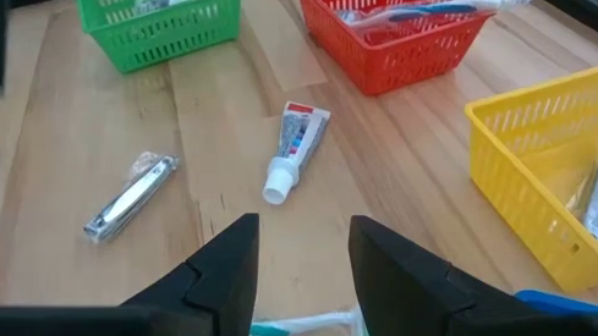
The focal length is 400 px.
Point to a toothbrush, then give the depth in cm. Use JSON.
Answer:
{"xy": [302, 329], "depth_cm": 20.7}

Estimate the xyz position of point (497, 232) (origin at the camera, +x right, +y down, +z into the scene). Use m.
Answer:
(0.119, 0.039, 0.246)

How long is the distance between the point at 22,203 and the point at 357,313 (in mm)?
249

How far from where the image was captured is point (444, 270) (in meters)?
0.074

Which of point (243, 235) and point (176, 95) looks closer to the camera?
point (243, 235)

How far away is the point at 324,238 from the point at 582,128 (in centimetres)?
19.1

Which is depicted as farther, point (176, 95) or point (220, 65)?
point (220, 65)

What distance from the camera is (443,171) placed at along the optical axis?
27.8 cm

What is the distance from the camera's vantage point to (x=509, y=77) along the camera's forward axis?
0.340 metres

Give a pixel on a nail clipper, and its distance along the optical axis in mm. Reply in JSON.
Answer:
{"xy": [132, 198], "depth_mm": 264}

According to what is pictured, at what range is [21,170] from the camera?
30.0 centimetres

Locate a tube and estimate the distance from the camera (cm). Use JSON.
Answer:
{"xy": [290, 150], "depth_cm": 27.1}

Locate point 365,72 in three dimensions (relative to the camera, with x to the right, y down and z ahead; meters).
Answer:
(0.051, -0.075, 0.312)

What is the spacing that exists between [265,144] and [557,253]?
0.633ft

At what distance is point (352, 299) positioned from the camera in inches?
8.76

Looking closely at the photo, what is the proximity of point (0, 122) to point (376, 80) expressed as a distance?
333 millimetres

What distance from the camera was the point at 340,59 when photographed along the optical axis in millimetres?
350

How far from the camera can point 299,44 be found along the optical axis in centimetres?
39.1

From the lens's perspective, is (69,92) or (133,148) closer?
(133,148)

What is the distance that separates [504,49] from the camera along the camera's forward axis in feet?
1.202
